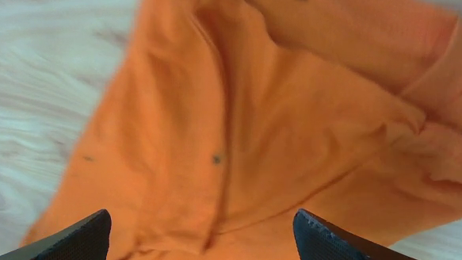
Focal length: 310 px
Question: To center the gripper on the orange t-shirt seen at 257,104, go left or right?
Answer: right

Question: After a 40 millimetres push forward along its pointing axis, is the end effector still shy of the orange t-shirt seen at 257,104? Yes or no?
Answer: yes

